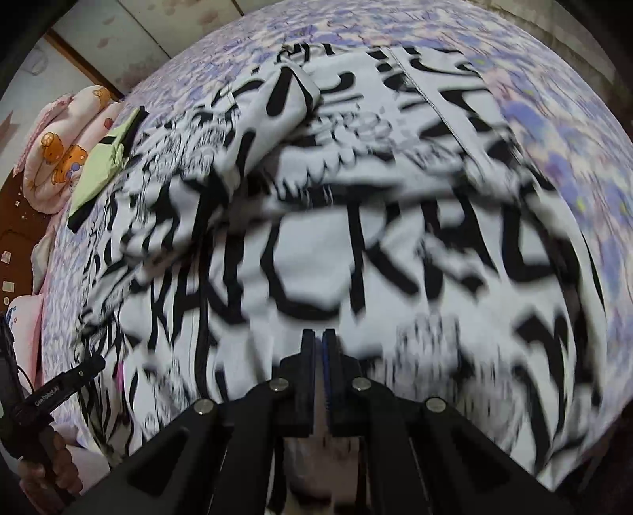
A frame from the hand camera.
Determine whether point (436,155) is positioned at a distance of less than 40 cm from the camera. Yes
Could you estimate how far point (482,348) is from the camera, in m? It's 0.100 m away.
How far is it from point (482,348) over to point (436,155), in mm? The distance is about 128 mm.
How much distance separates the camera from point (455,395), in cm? 9.7 cm from the camera.
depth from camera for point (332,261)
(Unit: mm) The depth is 145 mm.
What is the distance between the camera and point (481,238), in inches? Estimated at 4.9 in.
